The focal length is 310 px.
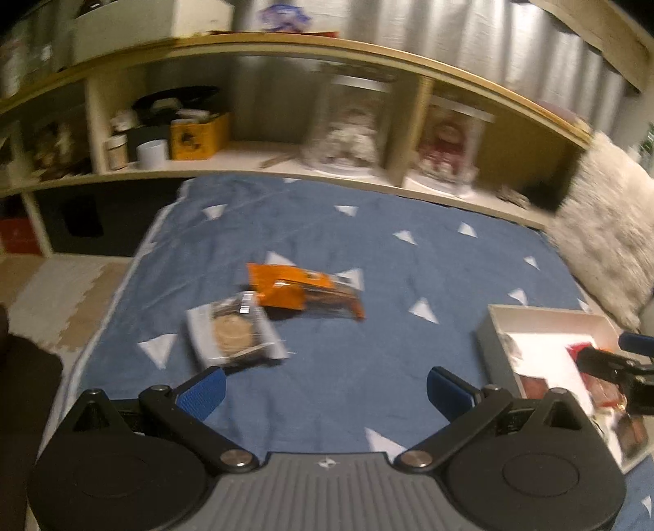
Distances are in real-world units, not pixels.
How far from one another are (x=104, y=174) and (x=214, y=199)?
1.196 ft

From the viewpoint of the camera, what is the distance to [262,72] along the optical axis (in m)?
0.649

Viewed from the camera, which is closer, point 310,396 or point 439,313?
point 310,396

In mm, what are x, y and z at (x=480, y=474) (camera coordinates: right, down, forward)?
(33, 37, 51)

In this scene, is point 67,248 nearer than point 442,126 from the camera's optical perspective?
No

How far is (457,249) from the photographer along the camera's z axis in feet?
1.643

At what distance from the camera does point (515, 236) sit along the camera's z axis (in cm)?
57.9

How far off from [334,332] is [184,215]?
1.005ft

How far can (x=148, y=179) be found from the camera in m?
0.579

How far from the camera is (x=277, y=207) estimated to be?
0.480m

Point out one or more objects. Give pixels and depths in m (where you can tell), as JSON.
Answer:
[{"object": "orange packet", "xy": [303, 291], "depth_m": 0.326}, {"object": "clear-wrapped round cookie", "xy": [234, 332]}, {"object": "yellow box", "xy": [198, 135], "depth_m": 0.565}, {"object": "low wooden shelf", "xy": [311, 45], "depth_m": 0.399}]

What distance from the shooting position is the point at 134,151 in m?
0.559

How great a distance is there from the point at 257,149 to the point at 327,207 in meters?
0.331

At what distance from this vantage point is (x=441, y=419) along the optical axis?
0.955ft

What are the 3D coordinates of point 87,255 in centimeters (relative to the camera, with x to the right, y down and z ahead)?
(-72.1, -13.0, 70.7)

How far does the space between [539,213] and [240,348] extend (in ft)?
2.844

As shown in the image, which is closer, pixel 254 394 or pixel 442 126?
pixel 254 394

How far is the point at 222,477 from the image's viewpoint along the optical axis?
2.11 inches
